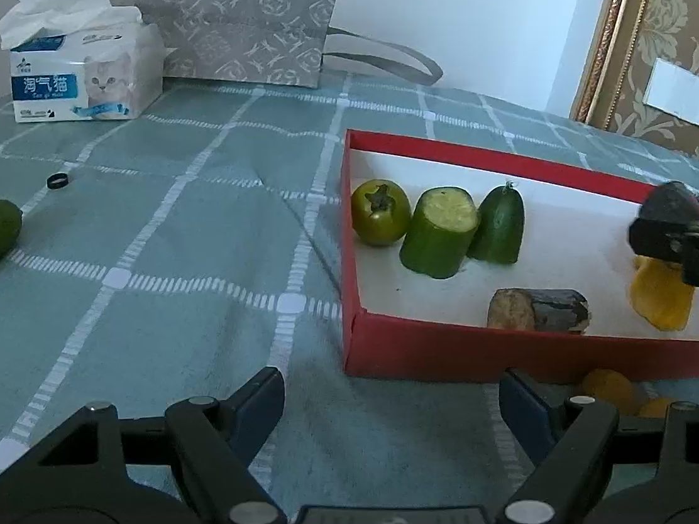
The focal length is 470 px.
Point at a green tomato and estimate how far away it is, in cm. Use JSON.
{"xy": [381, 209], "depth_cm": 24.1}
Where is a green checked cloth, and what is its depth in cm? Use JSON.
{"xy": [182, 266], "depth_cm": 21.7}
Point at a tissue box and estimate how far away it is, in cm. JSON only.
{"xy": [95, 73], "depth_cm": 31.2}
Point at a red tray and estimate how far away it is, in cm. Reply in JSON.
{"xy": [381, 345], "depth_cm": 17.3}
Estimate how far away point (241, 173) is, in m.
0.30
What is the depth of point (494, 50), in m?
0.75
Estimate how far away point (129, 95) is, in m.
0.34
